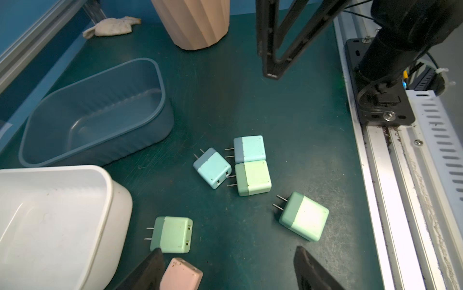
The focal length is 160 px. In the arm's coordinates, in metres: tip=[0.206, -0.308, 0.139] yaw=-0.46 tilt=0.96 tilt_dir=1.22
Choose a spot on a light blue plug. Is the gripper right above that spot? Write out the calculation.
Light blue plug: pixel (213, 167)
Going straight down, the gripper lands at: (244, 246)
Gap right in the image: about -0.038 m
Gap up in the image: about 0.093 m
Image right, in the arm's axes = (cos(yaw), sin(yaw)) = (cos(-0.46), sin(-0.46)) = (0.896, -0.444)
Image up, in the arm's axes = (-sin(yaw), cos(yaw)) = (0.444, 0.896)
Move = gap right * image right + gap up * image up = -0.038 * (0.896, -0.444) + 0.093 * (0.444, 0.896) = (0.007, 0.100) m
Target = tip + move = (0.206, -0.308) + (0.007, 0.100) = (0.213, -0.208) m
Distance to move = sqrt(0.007^2 + 0.100^2) = 0.100 m
Lined up (within 0.02 m)? 0.100 >= 0.02, so no
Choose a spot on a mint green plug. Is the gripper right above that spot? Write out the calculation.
Mint green plug: pixel (172, 228)
Going straight down, the gripper lands at: (244, 246)
Gap right in the image: about -0.087 m
Gap up in the image: about 0.018 m
Image right, in the arm's axes = (cos(yaw), sin(yaw)) = (cos(-0.46), sin(-0.46)) = (0.896, -0.444)
Image up, in the arm's axes = (-sin(yaw), cos(yaw)) = (0.444, 0.896)
Move = gap right * image right + gap up * image up = -0.087 * (0.896, -0.444) + 0.018 * (0.444, 0.896) = (-0.070, 0.055) m
Target = tip + move = (0.206, -0.308) + (-0.070, 0.055) = (0.136, -0.253) m
Distance to move = sqrt((-0.070)^2 + 0.055^2) = 0.089 m
Lined up (within 0.02 m)? 0.089 >= 0.02, so no
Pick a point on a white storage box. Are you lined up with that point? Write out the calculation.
White storage box: pixel (66, 207)
Going straight down, the gripper lands at: (244, 246)
Gap right in the image: about -0.286 m
Gap up in the image: about 0.052 m
Image right, in the arm's axes = (cos(yaw), sin(yaw)) = (cos(-0.46), sin(-0.46)) = (0.896, -0.444)
Image up, in the arm's axes = (-sin(yaw), cos(yaw)) = (0.444, 0.896)
Move = gap right * image right + gap up * image up = -0.286 * (0.896, -0.444) + 0.052 * (0.444, 0.896) = (-0.233, 0.174) m
Target = tip + move = (0.206, -0.308) + (-0.233, 0.174) = (-0.027, -0.134) m
Distance to move = sqrt((-0.233)^2 + 0.174^2) = 0.291 m
Lined up (within 0.02 m)? 0.291 >= 0.02, so no
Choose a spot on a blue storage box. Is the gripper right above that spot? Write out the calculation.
Blue storage box: pixel (108, 115)
Going straight down, the gripper lands at: (244, 246)
Gap right in the image: about -0.273 m
Gap up in the image: about 0.227 m
Image right, in the arm's axes = (cos(yaw), sin(yaw)) = (cos(-0.46), sin(-0.46)) = (0.896, -0.444)
Image up, in the arm's axes = (-sin(yaw), cos(yaw)) = (0.444, 0.896)
Move = gap right * image right + gap up * image up = -0.273 * (0.896, -0.444) + 0.227 * (0.444, 0.896) = (-0.144, 0.325) m
Target = tip + move = (0.206, -0.308) + (-0.144, 0.325) = (0.062, 0.017) m
Distance to move = sqrt((-0.144)^2 + 0.325^2) = 0.355 m
Lined up (within 0.02 m)? 0.355 >= 0.02, so no
